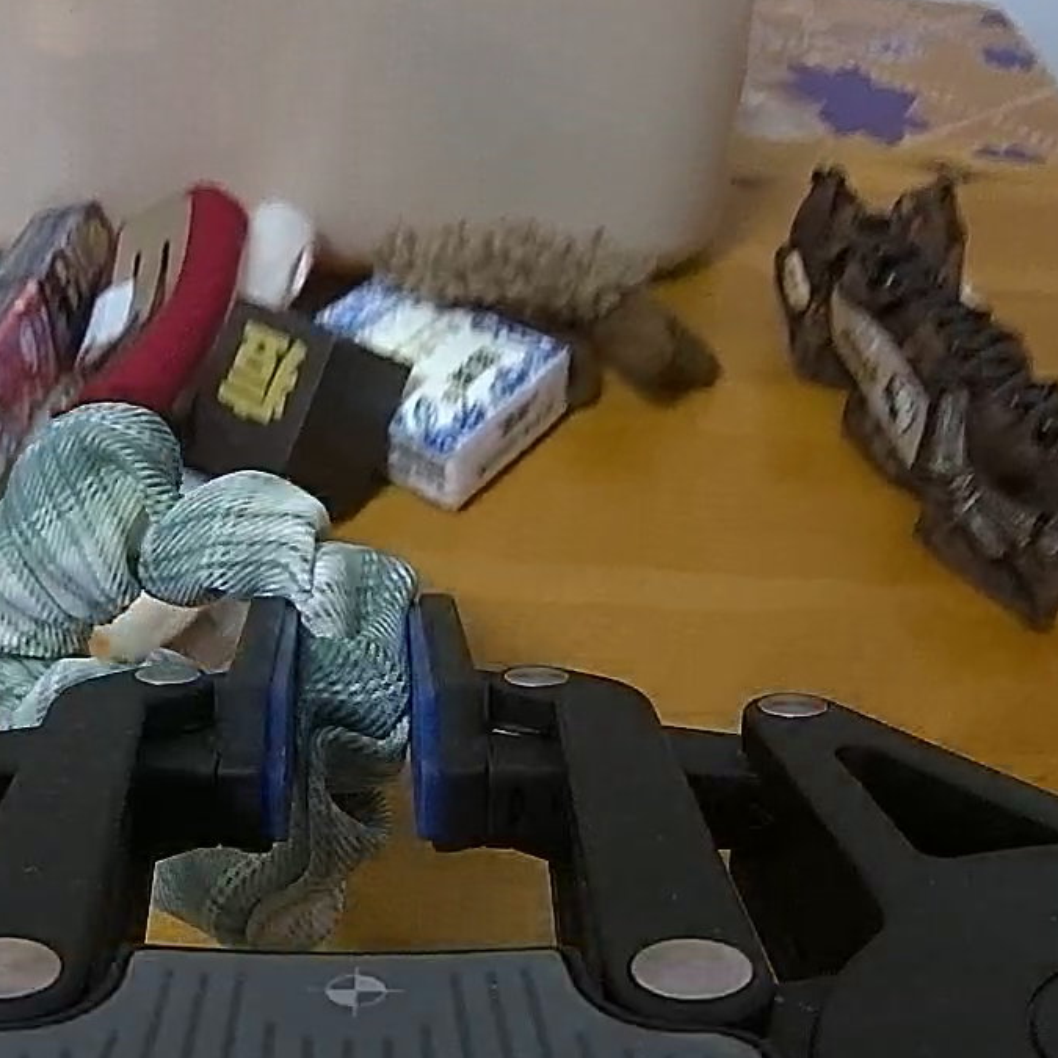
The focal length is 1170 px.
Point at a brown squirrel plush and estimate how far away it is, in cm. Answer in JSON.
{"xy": [547, 279], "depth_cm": 29.1}
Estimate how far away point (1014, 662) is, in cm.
22.5
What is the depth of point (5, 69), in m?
0.323
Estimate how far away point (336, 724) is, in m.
0.125
